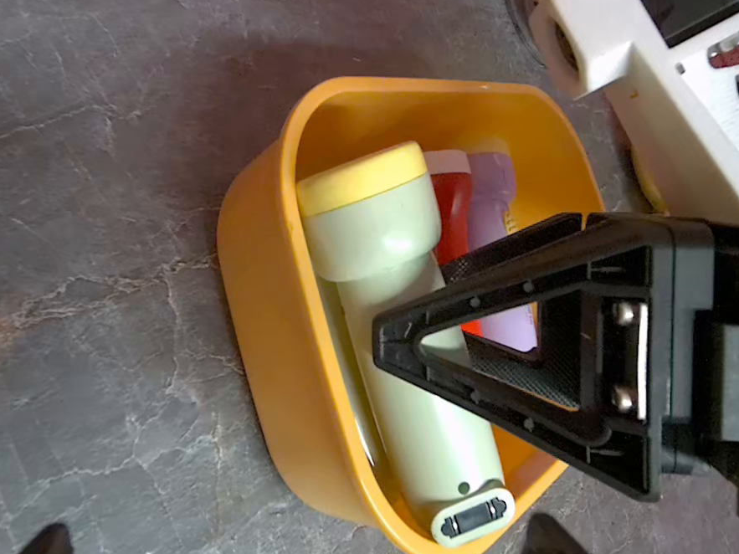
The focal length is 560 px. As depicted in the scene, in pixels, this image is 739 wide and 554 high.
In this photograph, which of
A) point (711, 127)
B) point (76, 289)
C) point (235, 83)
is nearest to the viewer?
point (711, 127)

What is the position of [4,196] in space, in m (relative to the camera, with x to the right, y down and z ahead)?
(-0.121, -0.025, 0.172)

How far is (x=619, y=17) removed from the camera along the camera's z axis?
0.17 meters

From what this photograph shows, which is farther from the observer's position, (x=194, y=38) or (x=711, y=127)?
(x=194, y=38)

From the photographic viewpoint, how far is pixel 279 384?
19.7 centimetres

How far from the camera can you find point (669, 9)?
163 millimetres

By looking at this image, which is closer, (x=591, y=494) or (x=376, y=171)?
(x=376, y=171)

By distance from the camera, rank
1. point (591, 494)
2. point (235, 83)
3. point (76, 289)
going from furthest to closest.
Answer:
point (591, 494)
point (235, 83)
point (76, 289)

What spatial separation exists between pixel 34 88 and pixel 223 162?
0.08 meters

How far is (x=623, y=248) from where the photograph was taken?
0.509 feet

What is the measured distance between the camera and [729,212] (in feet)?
0.56

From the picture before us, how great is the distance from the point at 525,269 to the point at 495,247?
0.131ft

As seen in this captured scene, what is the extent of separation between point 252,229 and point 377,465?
0.295 ft

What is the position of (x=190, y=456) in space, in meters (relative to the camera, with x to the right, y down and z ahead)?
(-0.066, 0.060, 0.203)

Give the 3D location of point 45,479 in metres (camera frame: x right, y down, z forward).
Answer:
(-0.101, 0.058, 0.168)

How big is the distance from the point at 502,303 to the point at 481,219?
0.14 m

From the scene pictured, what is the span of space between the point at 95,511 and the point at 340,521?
106 millimetres

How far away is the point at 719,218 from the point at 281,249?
128mm

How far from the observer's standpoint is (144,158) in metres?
0.21

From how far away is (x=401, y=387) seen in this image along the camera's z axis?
0.20 metres

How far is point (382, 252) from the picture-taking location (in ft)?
0.63

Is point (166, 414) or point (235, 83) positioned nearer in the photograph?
point (166, 414)

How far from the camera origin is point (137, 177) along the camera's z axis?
0.21 metres
